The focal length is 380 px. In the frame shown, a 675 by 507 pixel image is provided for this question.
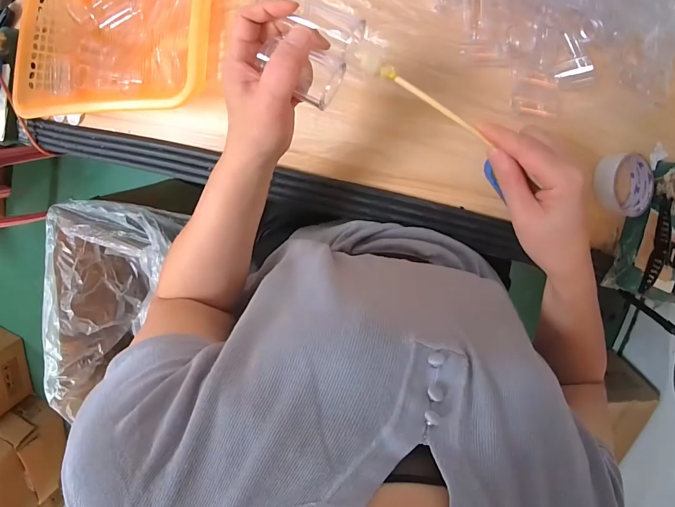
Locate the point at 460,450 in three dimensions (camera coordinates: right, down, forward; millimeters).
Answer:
(75, 116, 197)

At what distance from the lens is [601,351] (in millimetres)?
317

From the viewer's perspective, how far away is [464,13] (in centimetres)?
38.1

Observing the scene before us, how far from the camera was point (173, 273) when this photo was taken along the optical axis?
0.35 metres

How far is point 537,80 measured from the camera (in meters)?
0.41

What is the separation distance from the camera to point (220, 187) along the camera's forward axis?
11.59 inches

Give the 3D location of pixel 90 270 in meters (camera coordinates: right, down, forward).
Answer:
(-0.532, 0.049, 0.709)

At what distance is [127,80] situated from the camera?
42.3 centimetres

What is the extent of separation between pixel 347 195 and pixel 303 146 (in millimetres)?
81

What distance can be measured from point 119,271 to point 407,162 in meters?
0.69

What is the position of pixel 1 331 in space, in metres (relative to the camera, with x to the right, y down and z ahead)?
(-1.935, 0.541, 1.584)

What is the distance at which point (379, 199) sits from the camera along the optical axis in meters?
0.45

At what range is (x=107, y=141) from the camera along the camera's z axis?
1.479 feet

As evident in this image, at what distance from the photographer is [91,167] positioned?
116.1cm
